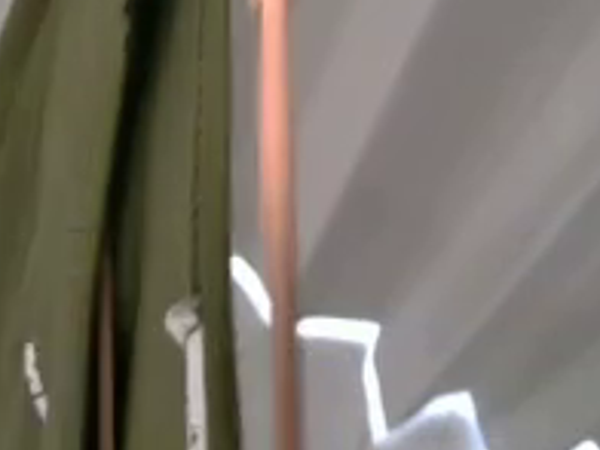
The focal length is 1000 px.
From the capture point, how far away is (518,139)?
0.983 metres

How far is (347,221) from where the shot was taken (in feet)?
3.809

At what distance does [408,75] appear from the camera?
0.978 m

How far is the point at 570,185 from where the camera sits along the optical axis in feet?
3.199

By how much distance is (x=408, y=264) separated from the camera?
1.194m

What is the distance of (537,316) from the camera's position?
3.612 feet

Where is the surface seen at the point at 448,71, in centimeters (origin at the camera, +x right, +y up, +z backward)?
(14.1, 14.9, -95.8)

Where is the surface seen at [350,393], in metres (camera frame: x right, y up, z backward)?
(0.063, -0.215, -1.291)

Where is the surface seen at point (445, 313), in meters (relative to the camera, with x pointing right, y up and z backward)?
(0.167, -0.101, -1.165)

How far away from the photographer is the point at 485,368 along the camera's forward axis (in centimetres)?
120.8

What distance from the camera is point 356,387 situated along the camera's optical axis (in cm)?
129.9

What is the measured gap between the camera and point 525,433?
4.027 feet
